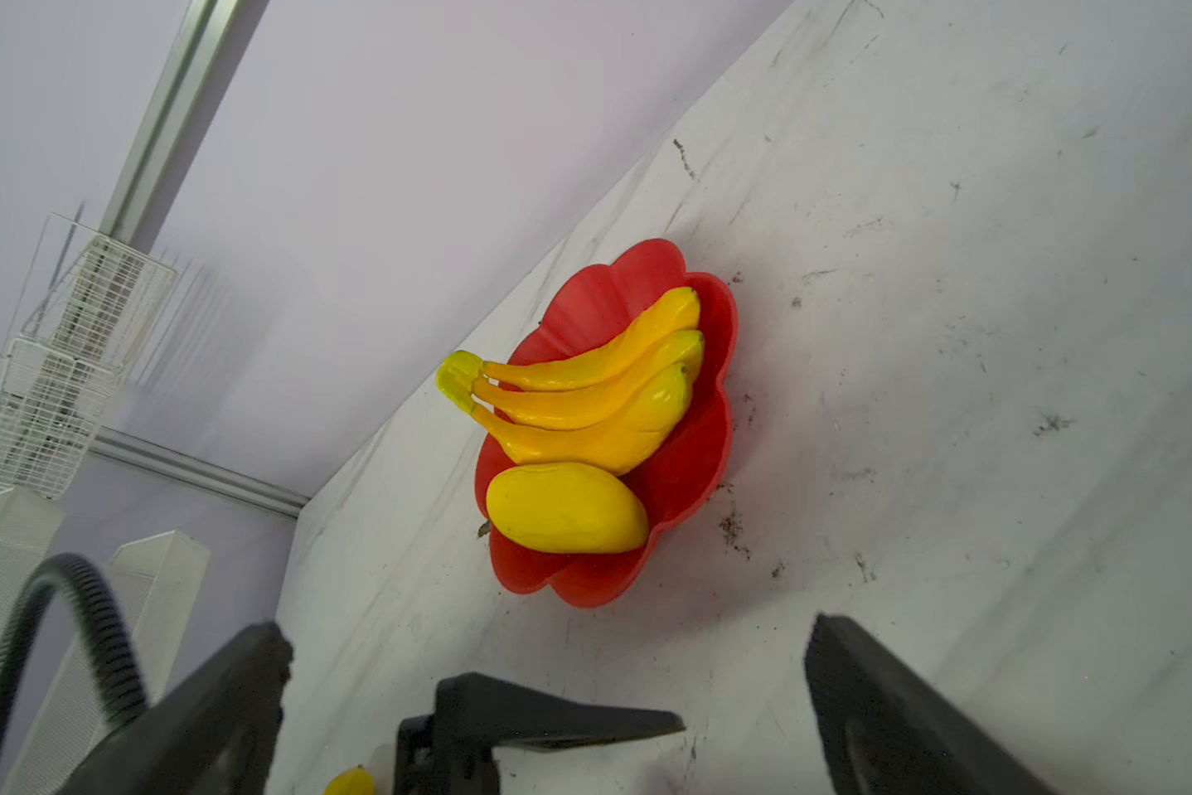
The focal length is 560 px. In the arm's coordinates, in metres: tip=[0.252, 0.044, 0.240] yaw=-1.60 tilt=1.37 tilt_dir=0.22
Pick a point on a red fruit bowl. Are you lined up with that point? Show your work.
Red fruit bowl: at (608, 294)
Going straight down, the gripper lands at: (1024, 781)
Gap right in the image ≈ -0.121 m
Gap up in the image ≈ 0.314 m
Image right, in the arm's axes = (cos(yaw), sin(yaw)) = (cos(-1.60), sin(-1.60)) = (-0.029, -1.000)
Image up, in the arm's axes = (-sin(yaw), cos(yaw)) = (1.000, -0.029)
Move = gap right · image right + gap up · image up = -0.121 · (-0.029, -1.000) + 0.314 · (1.000, -0.029) = (0.318, 0.112) m
Target = tip + move = (0.252, 0.044) + (0.318, 0.112) = (0.570, 0.156) m
Length of the move = √(0.318² + 0.112²) = 0.337 m
Lined up (within 0.02 m)? 0.337 ≥ 0.02, so no
